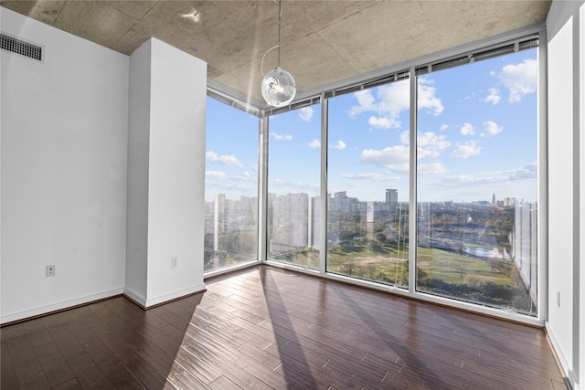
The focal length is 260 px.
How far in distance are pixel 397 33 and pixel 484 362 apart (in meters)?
2.99

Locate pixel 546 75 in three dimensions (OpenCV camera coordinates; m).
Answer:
(2.37, -1.12, 2.41)

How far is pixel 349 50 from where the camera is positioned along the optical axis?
2.96 m

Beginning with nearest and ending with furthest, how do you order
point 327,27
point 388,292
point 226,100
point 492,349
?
1. point 492,349
2. point 327,27
3. point 388,292
4. point 226,100

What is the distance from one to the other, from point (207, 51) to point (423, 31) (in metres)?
2.35

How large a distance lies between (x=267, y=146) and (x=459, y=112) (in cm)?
293

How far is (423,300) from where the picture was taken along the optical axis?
301 cm

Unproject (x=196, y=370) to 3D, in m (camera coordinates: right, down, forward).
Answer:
(-0.66, 1.20, 1.76)

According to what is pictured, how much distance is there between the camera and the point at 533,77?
8.29ft

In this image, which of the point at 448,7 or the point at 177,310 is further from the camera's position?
the point at 177,310

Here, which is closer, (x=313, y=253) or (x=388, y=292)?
(x=388, y=292)

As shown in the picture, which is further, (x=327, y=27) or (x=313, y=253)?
(x=313, y=253)

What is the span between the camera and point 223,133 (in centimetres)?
400

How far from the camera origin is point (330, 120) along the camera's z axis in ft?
13.0

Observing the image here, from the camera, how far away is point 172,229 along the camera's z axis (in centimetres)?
300

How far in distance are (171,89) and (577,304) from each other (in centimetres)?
399

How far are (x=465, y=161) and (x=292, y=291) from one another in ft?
8.32

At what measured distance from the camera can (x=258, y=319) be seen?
250 cm

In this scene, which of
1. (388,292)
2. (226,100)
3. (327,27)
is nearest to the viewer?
(327,27)

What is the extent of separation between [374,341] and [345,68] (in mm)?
3133

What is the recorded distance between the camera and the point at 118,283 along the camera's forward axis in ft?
10.0

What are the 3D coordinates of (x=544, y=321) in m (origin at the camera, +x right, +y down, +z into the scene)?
(2.34, 1.17, 2.40)

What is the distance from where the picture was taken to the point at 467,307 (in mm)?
2752
